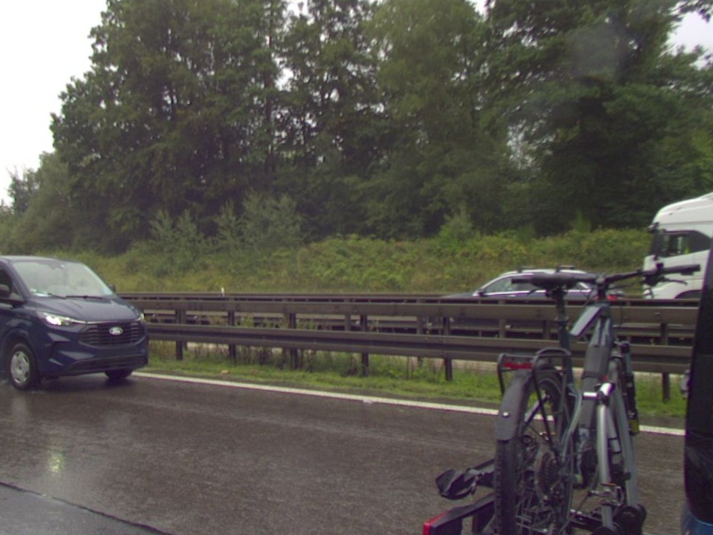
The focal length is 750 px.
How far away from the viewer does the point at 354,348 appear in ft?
36.8

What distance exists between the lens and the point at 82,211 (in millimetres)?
66843

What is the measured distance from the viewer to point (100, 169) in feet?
203

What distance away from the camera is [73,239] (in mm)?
74591

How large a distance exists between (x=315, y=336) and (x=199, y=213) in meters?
48.1

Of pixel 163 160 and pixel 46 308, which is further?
pixel 163 160

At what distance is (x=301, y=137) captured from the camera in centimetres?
6250

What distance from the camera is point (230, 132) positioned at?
184 feet

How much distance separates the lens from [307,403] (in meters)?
11.8

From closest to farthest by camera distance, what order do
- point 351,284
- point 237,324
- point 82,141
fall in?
1. point 237,324
2. point 351,284
3. point 82,141

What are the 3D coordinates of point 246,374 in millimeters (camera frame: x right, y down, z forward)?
(-1754, 1679, 11947)

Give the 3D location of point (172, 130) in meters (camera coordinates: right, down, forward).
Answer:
(-15.08, -11.08, 60.53)

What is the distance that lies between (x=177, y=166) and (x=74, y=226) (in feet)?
73.7

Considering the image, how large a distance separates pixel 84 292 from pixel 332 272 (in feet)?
103

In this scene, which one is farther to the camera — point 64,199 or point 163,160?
point 64,199

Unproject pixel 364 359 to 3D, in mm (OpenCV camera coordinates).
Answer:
(120, 1419, 12116)

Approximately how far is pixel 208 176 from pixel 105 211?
12.5 metres

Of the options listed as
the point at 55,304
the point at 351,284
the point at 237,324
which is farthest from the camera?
the point at 351,284

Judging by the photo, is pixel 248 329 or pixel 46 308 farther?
pixel 248 329

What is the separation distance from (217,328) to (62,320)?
2993 millimetres

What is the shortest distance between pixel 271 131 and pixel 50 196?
29.9 meters

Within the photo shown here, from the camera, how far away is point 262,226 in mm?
56181

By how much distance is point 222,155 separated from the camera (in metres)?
60.5
